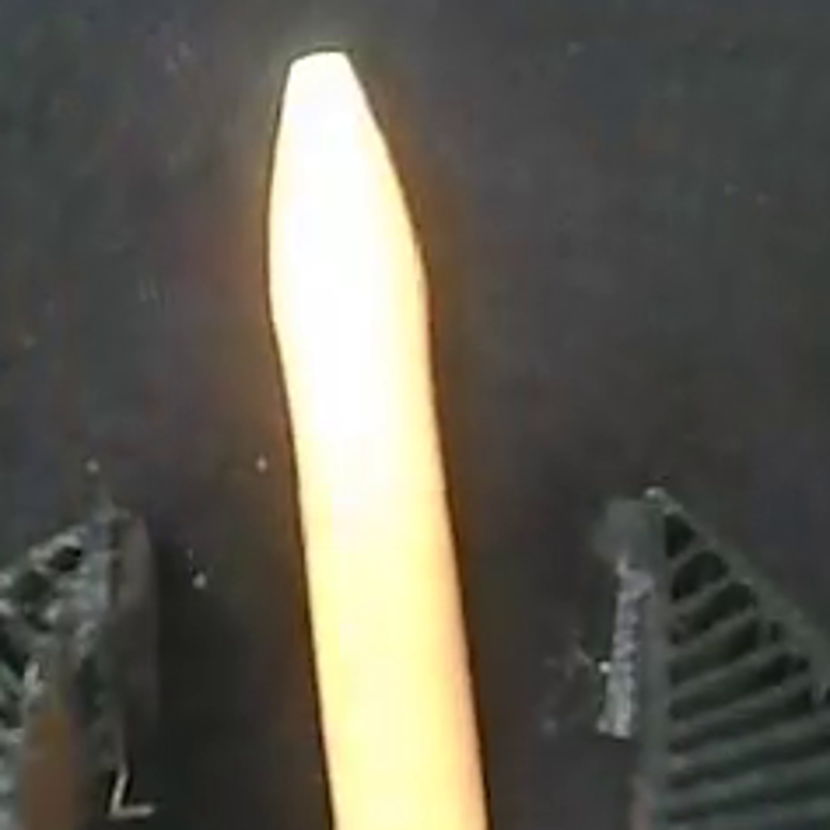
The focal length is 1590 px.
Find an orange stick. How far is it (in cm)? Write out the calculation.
Position in the image: (341, 236)
Edges: (317, 647), (463, 630)
Apparent span = sqrt((463 - 317)^2 + (647 - 630)^2) = 147 px
Actual span: about 1.1 cm
Depth = focal length * actual span / apparent span = 1590 * 1.1 / 147 = 11.9 cm
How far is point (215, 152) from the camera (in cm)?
12.5
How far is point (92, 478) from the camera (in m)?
0.125
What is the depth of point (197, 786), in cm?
12.7
